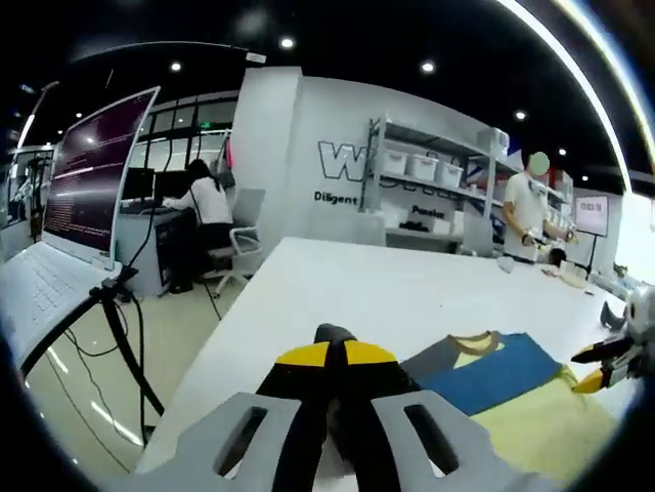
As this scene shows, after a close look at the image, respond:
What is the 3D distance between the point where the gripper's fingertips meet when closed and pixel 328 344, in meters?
0.019

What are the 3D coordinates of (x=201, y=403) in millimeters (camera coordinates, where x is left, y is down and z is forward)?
(132, 159, 145)

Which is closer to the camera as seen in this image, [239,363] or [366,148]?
[239,363]

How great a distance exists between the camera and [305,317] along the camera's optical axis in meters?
0.304

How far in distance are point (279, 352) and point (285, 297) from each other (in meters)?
0.119

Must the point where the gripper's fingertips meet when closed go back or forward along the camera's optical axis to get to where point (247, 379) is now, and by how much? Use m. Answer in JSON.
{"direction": "forward", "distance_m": 0.065}

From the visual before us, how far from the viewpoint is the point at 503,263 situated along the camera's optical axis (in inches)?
20.74

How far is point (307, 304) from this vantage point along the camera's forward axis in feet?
1.094

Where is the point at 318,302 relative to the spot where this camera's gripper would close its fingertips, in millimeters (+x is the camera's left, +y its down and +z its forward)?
(19, 41, 215)

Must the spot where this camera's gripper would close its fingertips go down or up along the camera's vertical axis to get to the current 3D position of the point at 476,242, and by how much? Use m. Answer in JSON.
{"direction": "up", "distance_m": 0.063}

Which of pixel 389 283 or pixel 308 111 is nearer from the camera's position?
pixel 389 283

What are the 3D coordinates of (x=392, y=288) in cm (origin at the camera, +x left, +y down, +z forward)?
(-11.3, 8.0, 39.2)

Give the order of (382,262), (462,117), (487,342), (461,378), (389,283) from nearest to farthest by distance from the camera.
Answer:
(461,378) < (487,342) < (389,283) < (382,262) < (462,117)

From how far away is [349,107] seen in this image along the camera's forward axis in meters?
1.856

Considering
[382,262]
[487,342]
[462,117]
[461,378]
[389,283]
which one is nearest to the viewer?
[461,378]

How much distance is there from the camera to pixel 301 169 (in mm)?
2031

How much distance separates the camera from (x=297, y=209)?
2125mm

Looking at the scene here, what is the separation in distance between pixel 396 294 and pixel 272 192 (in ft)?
6.241

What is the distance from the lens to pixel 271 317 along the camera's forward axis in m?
0.296

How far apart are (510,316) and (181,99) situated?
4.708 meters

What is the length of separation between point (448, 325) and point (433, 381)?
12.6cm

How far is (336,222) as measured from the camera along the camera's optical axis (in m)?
0.816

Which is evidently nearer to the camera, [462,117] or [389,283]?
[389,283]

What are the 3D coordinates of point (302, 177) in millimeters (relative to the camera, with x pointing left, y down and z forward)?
(294, -663, 2049)

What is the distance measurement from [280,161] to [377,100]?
115.6 cm

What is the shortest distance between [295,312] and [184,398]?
0.671 feet

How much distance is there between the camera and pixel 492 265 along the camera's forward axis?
0.511 m
